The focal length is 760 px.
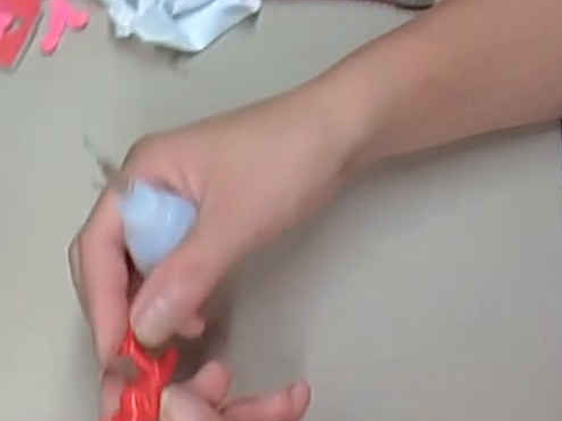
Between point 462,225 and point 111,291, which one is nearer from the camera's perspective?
point 111,291

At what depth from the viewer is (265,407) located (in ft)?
0.957

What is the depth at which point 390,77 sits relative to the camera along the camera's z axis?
328mm

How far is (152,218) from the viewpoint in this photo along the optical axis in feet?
0.867

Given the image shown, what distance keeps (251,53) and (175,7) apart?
49mm

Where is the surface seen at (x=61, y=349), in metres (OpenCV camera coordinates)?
(-0.106, 0.067, 0.359)

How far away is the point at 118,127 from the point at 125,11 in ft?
0.203

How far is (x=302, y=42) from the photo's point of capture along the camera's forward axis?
424 mm

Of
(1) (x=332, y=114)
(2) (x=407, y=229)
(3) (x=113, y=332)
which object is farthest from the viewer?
(2) (x=407, y=229)

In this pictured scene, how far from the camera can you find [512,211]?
387 mm

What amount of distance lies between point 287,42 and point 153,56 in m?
0.074

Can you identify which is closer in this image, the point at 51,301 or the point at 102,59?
the point at 51,301

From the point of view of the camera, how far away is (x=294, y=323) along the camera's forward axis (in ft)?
1.197

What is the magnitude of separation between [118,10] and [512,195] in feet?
0.738

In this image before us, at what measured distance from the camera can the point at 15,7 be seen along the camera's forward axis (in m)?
0.419

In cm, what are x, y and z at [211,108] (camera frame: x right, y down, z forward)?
(-3.8, -5.5, 41.3)

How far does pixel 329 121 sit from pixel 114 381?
132mm

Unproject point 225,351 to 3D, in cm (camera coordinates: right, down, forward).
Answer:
(-2.6, 6.6, 35.3)

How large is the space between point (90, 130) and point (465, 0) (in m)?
0.198

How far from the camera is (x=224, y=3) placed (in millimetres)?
420

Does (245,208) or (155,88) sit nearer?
(245,208)

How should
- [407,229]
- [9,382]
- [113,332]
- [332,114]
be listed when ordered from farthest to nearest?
[407,229] > [9,382] > [332,114] > [113,332]

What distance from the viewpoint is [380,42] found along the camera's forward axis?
1.116ft
